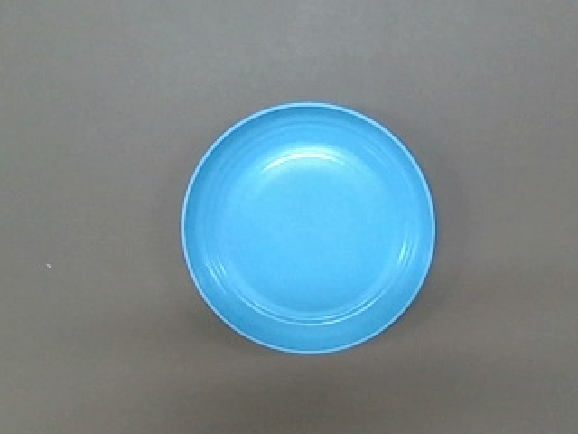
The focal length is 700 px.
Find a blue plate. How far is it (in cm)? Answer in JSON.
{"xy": [307, 212], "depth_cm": 55.8}
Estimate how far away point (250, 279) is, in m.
0.565
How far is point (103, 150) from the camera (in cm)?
55.9
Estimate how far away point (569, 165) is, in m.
0.560
